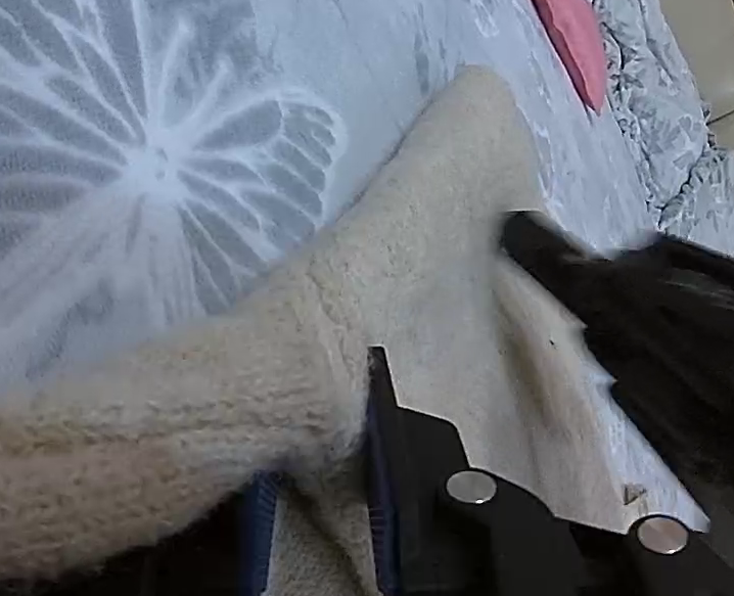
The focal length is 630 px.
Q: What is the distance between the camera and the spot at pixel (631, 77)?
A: around 112.5 centimeters
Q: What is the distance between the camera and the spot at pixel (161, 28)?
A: around 12.0 centimeters
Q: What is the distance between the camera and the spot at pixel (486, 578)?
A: around 7.0 centimeters
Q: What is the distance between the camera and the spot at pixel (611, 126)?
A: around 99.5 centimeters
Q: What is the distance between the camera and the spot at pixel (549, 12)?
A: around 62.9 centimeters
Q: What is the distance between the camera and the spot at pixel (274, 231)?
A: around 14.1 centimeters
